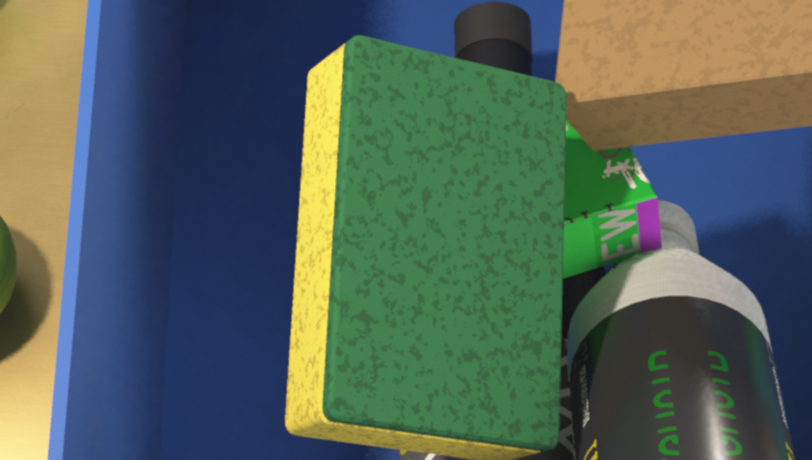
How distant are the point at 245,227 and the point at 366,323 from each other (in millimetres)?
209

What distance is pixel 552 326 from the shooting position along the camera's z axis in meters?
0.536

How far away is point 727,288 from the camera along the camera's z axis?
0.565 metres

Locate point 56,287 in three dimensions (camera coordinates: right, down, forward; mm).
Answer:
(-135, 22, 701)

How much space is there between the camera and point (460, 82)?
1.777 ft

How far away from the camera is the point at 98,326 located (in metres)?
0.542

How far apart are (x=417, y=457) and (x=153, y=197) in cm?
14.2

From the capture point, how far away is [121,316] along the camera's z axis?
22.96 inches

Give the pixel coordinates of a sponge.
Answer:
(429,256)

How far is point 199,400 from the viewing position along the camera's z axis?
674mm

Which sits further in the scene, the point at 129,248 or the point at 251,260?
the point at 251,260

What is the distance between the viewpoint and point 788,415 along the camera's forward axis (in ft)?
2.189

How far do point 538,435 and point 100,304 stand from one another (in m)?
0.137

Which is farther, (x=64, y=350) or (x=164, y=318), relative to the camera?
(x=164, y=318)

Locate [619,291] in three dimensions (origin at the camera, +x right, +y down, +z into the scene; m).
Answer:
(0.066, 0.019, 0.566)

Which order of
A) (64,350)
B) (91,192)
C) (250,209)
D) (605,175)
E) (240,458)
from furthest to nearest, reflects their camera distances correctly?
(250,209)
(240,458)
(605,175)
(91,192)
(64,350)

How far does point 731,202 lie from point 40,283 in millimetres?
270

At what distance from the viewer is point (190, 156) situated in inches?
28.52
